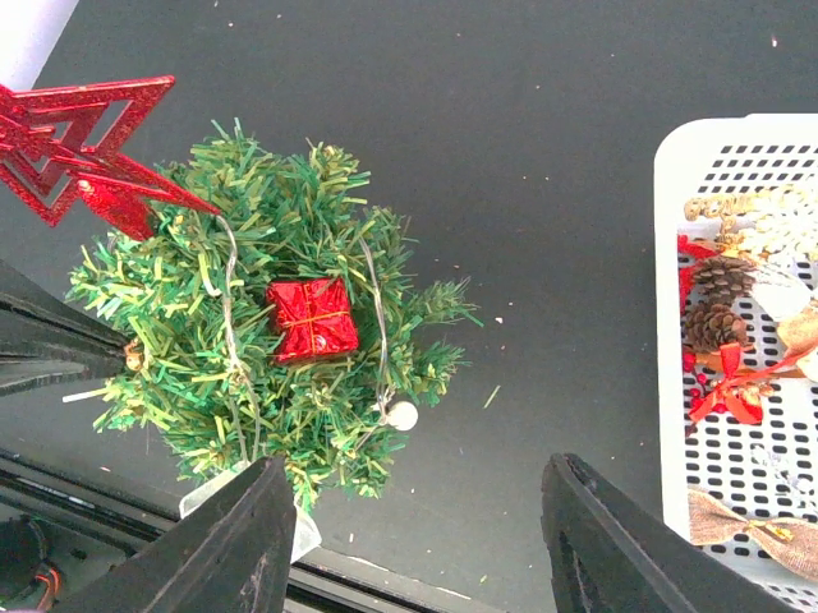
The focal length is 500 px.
Using camera axes x right, y up, z backward, what displacement in cm would take the gripper's fingertips to the white bead?
[-0.4, -2.3, -16.3]
